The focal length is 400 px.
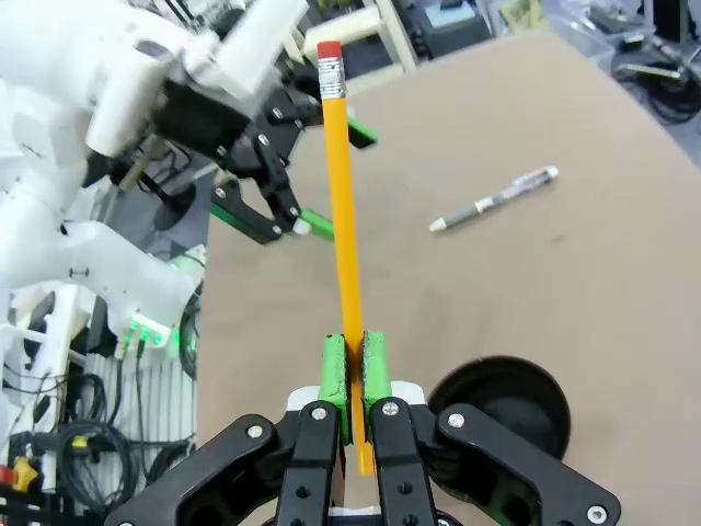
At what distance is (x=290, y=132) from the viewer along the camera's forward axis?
0.928 ft

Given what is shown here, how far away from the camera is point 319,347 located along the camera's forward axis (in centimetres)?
37.3

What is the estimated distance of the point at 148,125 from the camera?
0.227 meters

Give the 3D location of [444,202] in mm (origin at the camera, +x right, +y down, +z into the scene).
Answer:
(95, -71, 397)

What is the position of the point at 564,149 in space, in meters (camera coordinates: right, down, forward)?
(0.225, -0.129, 0.365)

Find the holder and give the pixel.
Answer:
[507,403]

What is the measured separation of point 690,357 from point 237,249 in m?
0.505

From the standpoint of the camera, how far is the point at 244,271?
1.550ft

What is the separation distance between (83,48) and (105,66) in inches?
1.08

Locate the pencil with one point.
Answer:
(343, 197)

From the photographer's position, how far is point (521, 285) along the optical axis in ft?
1.041

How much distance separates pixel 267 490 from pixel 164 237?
2266 mm

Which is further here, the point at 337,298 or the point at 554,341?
the point at 337,298

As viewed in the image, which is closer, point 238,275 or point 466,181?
point 466,181

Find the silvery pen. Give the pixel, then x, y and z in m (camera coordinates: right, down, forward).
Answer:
(494, 199), at (0.137, -0.069, 0.361)

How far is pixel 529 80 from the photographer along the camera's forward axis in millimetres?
435

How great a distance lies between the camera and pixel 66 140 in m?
0.250

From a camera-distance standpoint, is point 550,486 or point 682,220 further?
point 682,220

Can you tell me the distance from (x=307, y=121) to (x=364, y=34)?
1135 millimetres

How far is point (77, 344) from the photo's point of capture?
0.856 m
